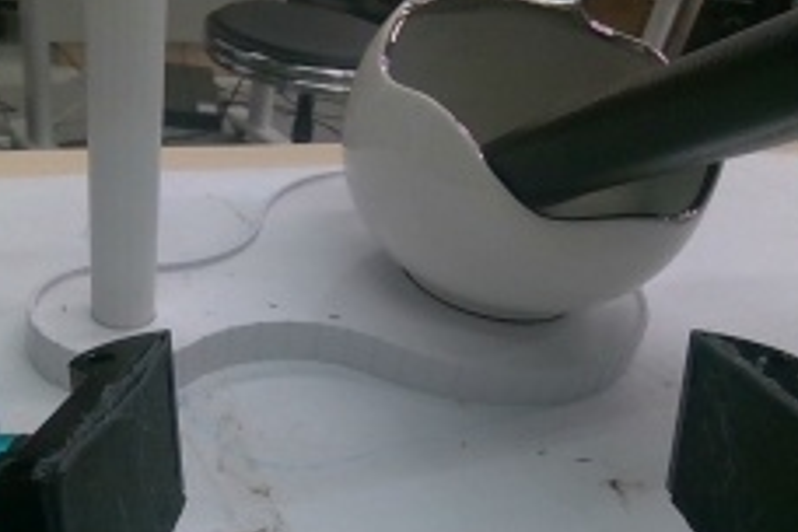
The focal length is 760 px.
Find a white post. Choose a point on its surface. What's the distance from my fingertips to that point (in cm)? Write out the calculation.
Where the fingertips would meet: pixel (425, 424), depth: about 11.4 cm
White post: pixel (127, 110), depth: about 20.6 cm
Ahead = object depth - fingertip depth = 20.6 - 11.4 = 9.2 cm
Right of the fingertips: about -7.3 cm
Down from the fingertips: about -7.9 cm
Distance = sqrt(ahead^2 + right^2 + down^2) = sqrt(9.2^2 + (-7.3)^2 + (-7.9)^2) = 14.2 cm
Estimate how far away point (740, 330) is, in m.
0.354
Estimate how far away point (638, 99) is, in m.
0.199
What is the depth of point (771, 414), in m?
0.085
